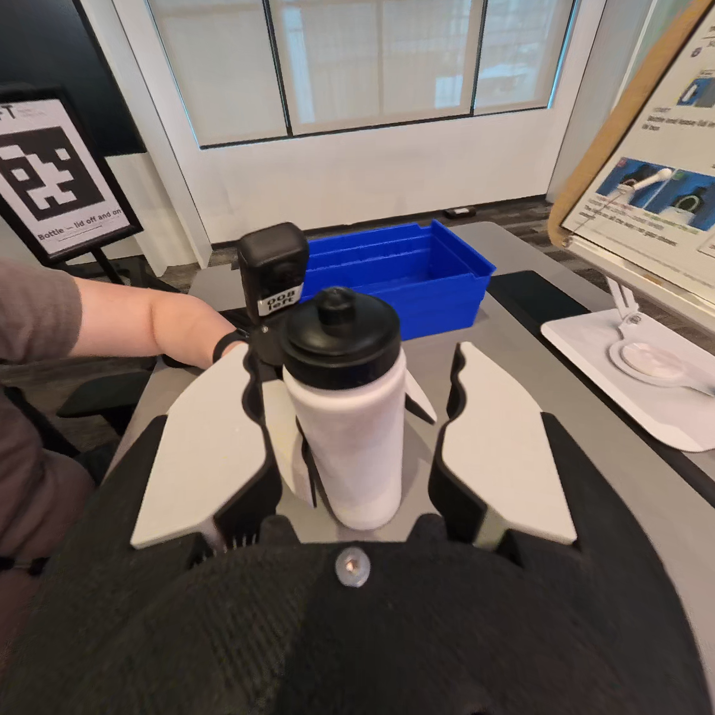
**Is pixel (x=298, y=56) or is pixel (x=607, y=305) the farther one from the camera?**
pixel (x=298, y=56)

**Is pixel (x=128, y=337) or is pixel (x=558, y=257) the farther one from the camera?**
pixel (x=558, y=257)

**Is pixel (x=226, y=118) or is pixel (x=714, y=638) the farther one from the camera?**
pixel (x=226, y=118)

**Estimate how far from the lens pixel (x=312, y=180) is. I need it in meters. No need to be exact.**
2.6

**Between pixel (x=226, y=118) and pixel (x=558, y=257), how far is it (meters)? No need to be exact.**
2.7

